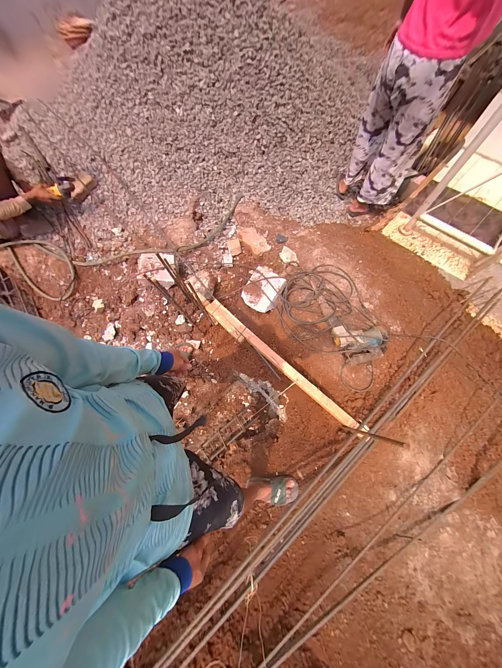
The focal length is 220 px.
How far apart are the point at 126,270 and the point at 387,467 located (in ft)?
5.26

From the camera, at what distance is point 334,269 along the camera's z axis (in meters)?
1.24

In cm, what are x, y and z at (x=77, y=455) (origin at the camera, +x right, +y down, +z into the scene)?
(-16.9, 11.8, 21.0)

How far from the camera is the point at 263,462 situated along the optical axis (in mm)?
1105

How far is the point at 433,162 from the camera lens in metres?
1.69

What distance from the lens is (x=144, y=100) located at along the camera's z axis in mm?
1191

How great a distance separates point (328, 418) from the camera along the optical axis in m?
0.94

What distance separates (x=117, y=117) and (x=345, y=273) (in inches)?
63.96

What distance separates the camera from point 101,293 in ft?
4.24

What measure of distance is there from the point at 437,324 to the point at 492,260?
16.46 inches

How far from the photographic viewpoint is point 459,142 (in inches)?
61.04

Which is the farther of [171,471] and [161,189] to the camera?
[161,189]

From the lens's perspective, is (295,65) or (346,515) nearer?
(346,515)

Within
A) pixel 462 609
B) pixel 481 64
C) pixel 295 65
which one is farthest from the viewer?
pixel 481 64

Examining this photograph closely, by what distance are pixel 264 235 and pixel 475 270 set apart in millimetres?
1209

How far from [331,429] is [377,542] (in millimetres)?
421

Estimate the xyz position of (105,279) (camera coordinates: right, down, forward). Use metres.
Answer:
(-0.864, -0.325, 1.285)

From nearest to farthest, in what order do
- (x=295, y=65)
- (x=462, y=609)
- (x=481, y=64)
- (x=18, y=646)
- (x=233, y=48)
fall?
(x=18, y=646) → (x=462, y=609) → (x=233, y=48) → (x=295, y=65) → (x=481, y=64)

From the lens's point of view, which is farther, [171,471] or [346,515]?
[346,515]

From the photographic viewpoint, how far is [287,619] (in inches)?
29.54

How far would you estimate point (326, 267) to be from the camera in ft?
4.09

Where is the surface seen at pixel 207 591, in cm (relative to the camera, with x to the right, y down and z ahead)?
(-17.5, 103.0, 86.4)

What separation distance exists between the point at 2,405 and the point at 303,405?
1099 millimetres
